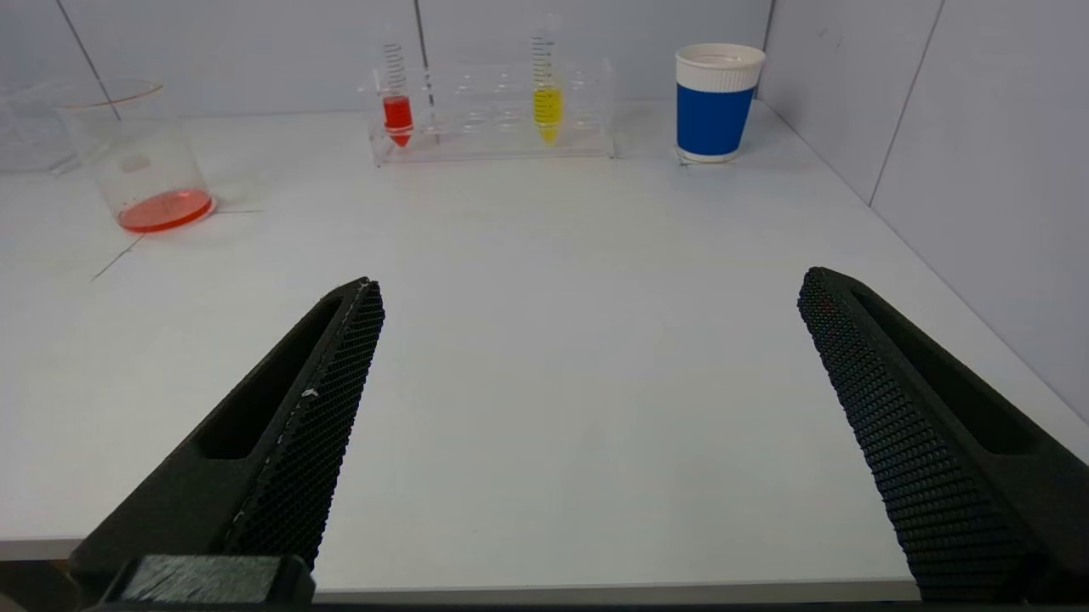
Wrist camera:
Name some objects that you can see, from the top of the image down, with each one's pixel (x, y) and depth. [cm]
- blue paper cup: [716, 82], 47.1 cm
- test tube: [548, 98], 52.9 cm
- test tube: [396, 106], 53.0 cm
- clear test tube rack: [481, 111], 64.2 cm
- clear plastic cup: [139, 157], 42.1 cm

